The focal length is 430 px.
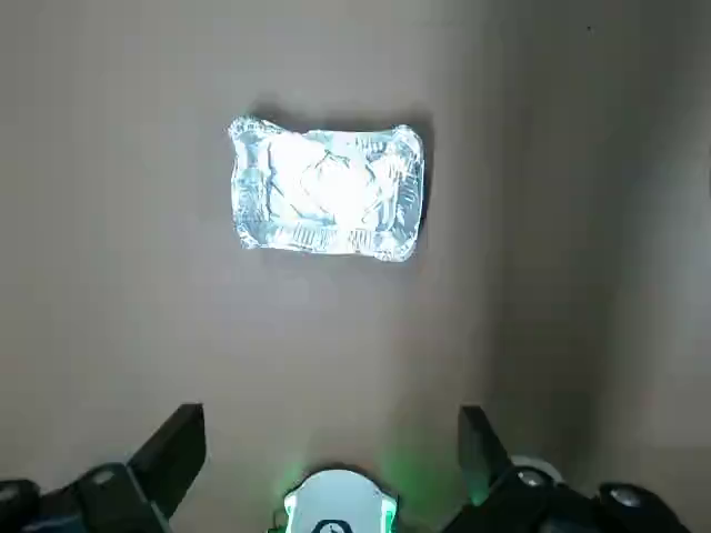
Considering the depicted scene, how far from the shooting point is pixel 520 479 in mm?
96

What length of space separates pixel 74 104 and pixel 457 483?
77.7cm

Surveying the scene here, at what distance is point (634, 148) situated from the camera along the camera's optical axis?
0.509 meters

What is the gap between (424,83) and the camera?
49.9cm

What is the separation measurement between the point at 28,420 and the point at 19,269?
0.276 m

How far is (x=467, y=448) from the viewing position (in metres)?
0.129

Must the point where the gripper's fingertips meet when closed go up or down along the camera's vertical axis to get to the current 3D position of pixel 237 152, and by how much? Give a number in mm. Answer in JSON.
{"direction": "up", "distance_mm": 192}

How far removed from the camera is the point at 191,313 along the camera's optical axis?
623 mm

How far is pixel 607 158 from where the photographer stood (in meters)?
0.515

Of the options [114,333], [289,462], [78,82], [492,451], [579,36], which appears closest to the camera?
[492,451]

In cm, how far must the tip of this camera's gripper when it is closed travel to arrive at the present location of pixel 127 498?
8.0

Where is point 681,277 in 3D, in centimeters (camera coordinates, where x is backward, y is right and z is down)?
(-55.9, 42.4, 0.6)

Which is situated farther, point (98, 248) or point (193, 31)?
point (98, 248)

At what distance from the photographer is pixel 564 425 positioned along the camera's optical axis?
651 mm

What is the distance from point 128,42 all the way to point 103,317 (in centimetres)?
37.7

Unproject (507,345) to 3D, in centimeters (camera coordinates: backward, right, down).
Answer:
(-61.0, 21.2, 10.4)

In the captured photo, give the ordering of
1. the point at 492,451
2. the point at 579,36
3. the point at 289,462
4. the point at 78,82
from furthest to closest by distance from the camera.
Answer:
1. the point at 289,462
2. the point at 78,82
3. the point at 579,36
4. the point at 492,451

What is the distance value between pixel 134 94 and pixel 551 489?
59.5 centimetres

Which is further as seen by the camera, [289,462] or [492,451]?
[289,462]

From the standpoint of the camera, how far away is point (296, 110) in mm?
518

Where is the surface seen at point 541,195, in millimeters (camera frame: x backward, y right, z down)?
(-535, 229, -96)

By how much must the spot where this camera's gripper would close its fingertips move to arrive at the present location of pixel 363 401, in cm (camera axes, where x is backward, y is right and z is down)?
(-50.2, 1.8, 14.6)

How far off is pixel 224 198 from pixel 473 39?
13.95 inches

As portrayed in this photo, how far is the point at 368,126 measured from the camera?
51.9cm

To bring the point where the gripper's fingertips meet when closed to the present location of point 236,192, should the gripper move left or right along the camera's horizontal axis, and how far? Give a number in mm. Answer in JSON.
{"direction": "left", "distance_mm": 136}

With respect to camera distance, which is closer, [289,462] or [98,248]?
[98,248]

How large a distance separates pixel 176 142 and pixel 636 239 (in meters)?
0.596
